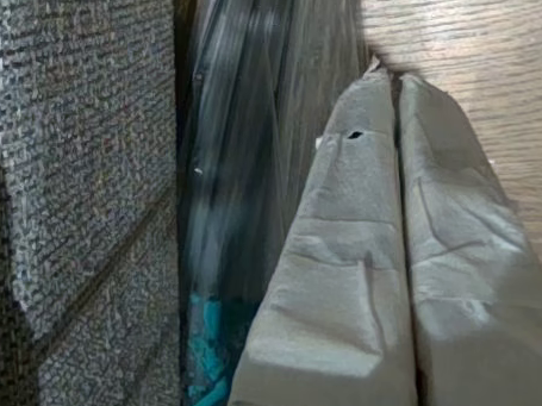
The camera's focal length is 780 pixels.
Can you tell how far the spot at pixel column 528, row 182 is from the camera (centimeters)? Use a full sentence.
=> The z-distance from the camera to the spot at pixel column 528, row 182 is 51.3 cm.
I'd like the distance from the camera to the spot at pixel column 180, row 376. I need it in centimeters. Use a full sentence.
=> The distance between the lens and the spot at pixel column 180, row 376 is 45.9 cm.
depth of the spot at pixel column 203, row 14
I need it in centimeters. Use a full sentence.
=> From the viewpoint of this photo, the spot at pixel column 203, row 14 is 47.6 cm away.
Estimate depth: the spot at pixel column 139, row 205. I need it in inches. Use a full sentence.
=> The spot at pixel column 139, row 205 sits 13.3 in from the camera.
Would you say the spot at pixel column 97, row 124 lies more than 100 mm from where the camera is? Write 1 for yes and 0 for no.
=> 1
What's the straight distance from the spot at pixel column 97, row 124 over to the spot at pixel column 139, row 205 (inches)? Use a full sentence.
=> The vector from the spot at pixel column 97, row 124 to the spot at pixel column 139, row 205 has a length of 2.7 in.
